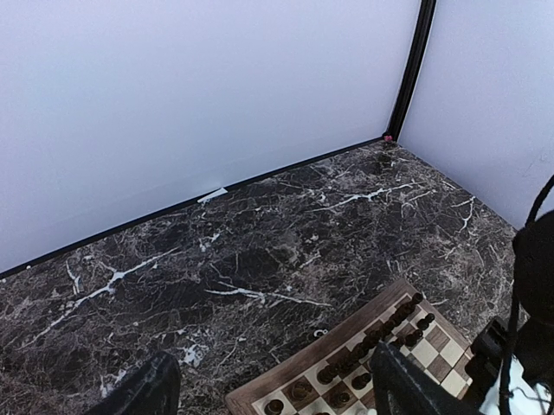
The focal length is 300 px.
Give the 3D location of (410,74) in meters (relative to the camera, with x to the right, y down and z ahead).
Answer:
(0.394, -0.374, 0.710)

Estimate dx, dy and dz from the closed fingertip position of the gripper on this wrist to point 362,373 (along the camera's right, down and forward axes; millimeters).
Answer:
(101, 129, 193)

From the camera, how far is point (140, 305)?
35.3 centimetres

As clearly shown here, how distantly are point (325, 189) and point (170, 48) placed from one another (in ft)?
1.243

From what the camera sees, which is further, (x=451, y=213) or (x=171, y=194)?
(x=451, y=213)

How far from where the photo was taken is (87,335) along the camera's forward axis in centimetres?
30.7

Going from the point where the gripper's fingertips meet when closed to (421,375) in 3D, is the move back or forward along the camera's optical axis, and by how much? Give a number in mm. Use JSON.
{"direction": "back", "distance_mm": 24}

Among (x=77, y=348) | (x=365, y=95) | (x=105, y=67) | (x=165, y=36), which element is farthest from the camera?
(x=365, y=95)

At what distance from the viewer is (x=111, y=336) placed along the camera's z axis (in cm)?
31.3

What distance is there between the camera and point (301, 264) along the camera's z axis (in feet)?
1.422

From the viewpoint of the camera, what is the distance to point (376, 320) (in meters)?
0.337

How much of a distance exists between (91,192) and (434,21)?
2.894 ft

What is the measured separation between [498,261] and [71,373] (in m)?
0.723

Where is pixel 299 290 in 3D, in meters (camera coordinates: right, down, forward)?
(0.041, 0.112, 0.398)

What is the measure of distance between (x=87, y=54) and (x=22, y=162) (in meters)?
0.177

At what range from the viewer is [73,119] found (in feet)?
1.098

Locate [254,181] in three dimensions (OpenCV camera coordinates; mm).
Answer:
(-30, -53, 577)

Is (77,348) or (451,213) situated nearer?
(77,348)

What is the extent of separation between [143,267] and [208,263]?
0.097 metres

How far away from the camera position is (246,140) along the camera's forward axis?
549mm

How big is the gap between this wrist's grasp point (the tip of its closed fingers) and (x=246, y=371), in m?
0.253

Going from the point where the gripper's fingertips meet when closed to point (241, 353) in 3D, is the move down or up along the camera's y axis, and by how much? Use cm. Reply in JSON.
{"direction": "down", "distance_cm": 11.7}

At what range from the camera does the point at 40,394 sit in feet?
0.763

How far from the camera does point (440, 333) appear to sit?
0.323 metres

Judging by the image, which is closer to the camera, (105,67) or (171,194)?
(105,67)

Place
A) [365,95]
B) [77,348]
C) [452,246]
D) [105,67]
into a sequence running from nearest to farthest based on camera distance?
[77,348]
[105,67]
[452,246]
[365,95]

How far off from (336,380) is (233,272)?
0.205m
